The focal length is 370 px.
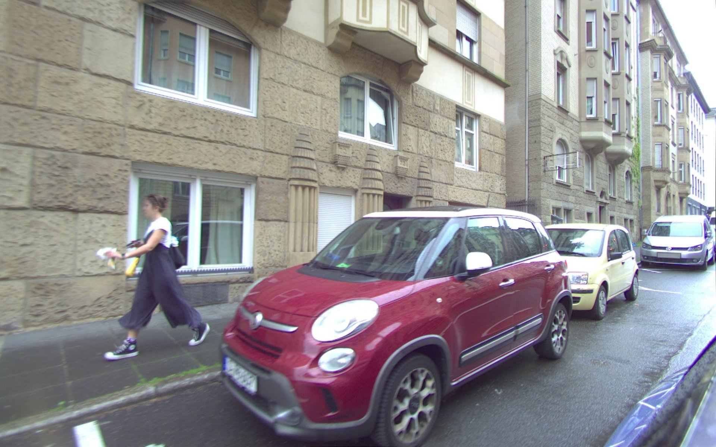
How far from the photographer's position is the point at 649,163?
2761cm

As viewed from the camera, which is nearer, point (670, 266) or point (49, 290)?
point (49, 290)

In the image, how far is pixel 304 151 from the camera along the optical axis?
23.7ft

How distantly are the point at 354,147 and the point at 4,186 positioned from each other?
5795 mm

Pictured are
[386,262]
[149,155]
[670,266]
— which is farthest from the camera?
[670,266]

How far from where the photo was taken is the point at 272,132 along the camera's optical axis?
22.6 ft

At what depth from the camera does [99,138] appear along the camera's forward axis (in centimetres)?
515

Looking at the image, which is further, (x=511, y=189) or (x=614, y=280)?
(x=511, y=189)

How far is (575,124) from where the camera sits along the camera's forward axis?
17.1 m

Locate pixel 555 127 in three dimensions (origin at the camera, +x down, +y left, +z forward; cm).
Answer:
(-369, -846, 1545)

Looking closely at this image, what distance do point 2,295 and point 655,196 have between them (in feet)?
115

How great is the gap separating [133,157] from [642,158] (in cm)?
3390

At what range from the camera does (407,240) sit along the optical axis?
463cm

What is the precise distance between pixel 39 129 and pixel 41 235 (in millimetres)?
1316

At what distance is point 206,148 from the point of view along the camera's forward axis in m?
6.11

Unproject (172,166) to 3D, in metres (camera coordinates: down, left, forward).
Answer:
(-0.82, 2.89, 5.93)

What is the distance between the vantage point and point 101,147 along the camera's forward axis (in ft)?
17.0

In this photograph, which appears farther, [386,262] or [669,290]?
[669,290]

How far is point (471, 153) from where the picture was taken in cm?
1220

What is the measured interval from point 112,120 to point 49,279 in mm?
2219

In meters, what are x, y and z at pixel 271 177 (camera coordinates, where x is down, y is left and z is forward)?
(-0.75, 1.53, 6.89)

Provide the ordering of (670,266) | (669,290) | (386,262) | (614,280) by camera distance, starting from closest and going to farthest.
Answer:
1. (386,262)
2. (614,280)
3. (669,290)
4. (670,266)

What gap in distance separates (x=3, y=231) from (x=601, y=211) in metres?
22.5
